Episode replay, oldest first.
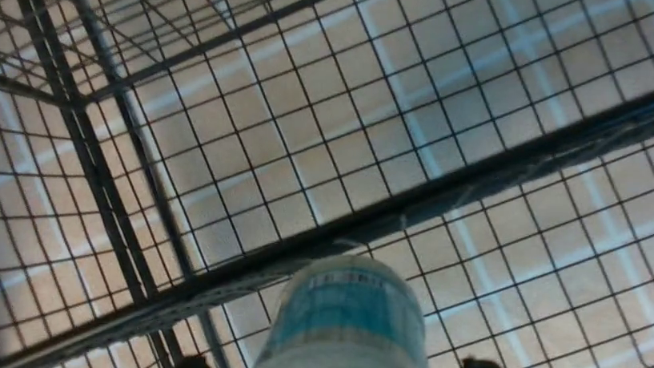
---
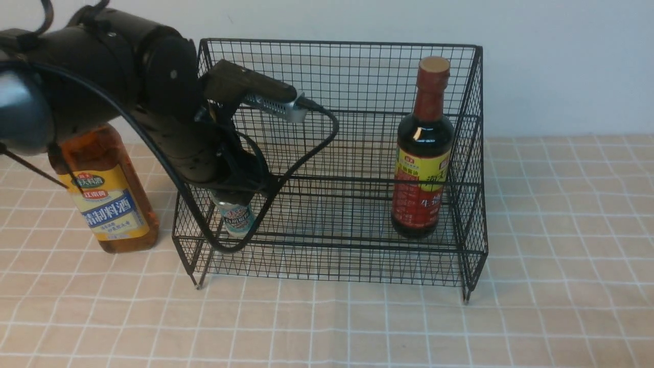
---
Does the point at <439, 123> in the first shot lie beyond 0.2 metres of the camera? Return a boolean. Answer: true
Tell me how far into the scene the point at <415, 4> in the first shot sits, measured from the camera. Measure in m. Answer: 0.279 metres or so.
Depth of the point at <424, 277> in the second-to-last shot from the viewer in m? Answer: Roughly 0.272 metres.
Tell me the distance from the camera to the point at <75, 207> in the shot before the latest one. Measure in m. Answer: About 0.289 metres from the camera.
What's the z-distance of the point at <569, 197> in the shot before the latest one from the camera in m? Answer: Around 0.269 metres.
